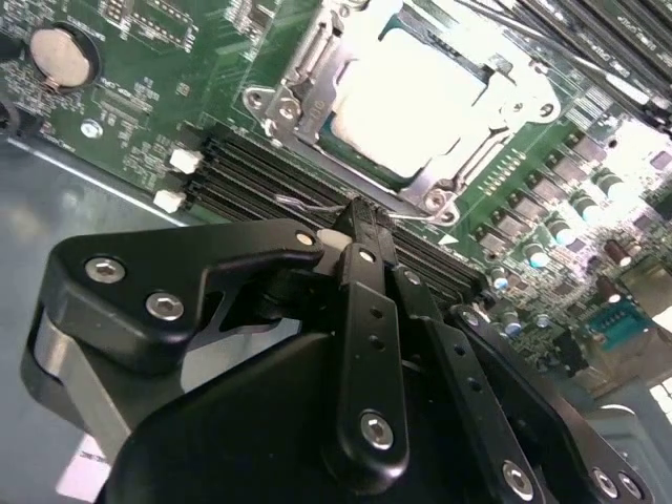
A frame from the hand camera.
Depth reading at the silver cover at (x=303, y=93), in inches? Round it. Leave out the unit. 6
Next, the distance between the cpu at (x=420, y=96) and the green board at (x=135, y=116). In inches, please. Round it. Leave out the unit. 4
Can you tell how far the green board at (x=135, y=116) is from the camera, in inches? Round it. Leave out the unit. 6
Camera distance of the surface at (x=87, y=122), in inches? Round it. Leave out the unit. 6
Out of the surface at (x=155, y=326) and the surface at (x=123, y=77), which one is the farther away? surface at (x=123, y=77)
Measure how far the silver cover at (x=303, y=93) and the surface at (x=442, y=119) are from each other. In inches, please. Round it. Leave out the unit. 2
is the cpu at (x=420, y=96) nearer to camera compared to the surface at (x=121, y=313)
Return a boolean. false
